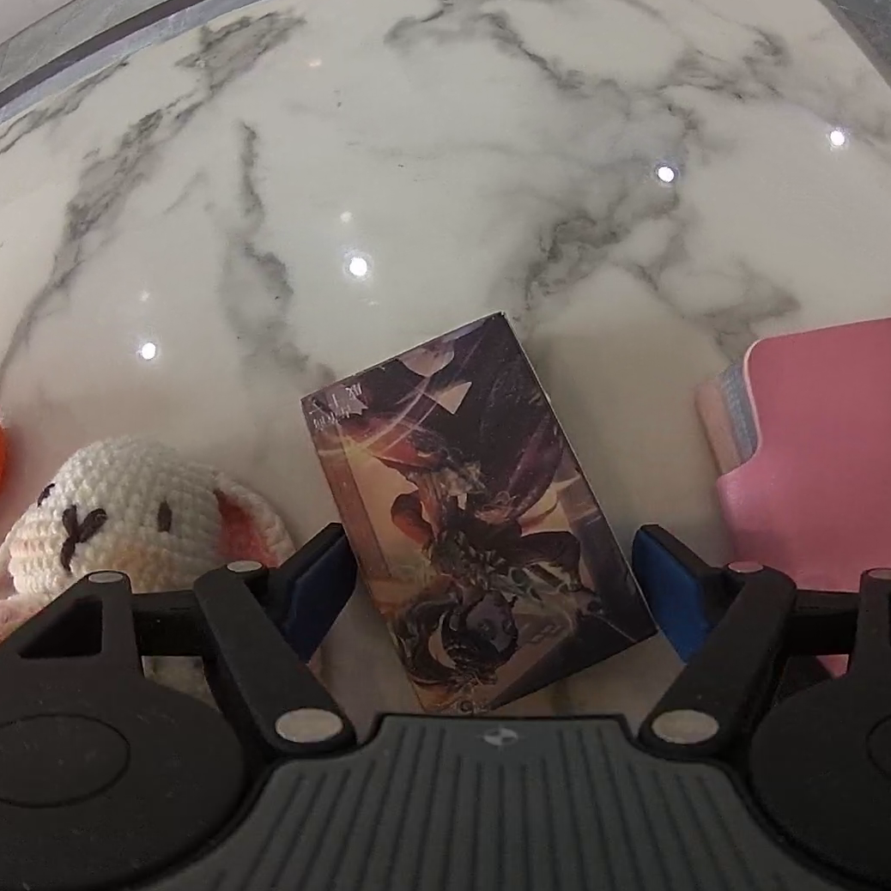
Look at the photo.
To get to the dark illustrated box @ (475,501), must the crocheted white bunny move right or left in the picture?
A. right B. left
A
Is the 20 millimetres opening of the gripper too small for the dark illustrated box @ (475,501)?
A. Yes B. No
A
